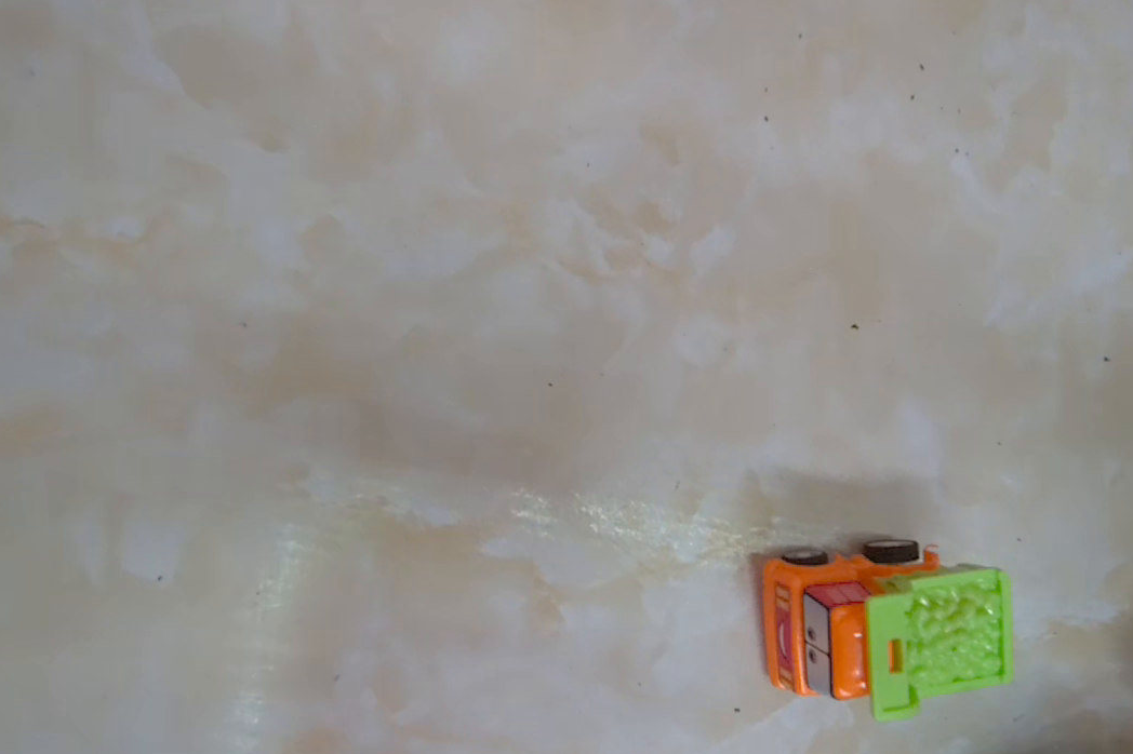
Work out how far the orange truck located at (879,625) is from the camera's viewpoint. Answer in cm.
15.6cm

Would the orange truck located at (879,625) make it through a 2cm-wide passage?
No

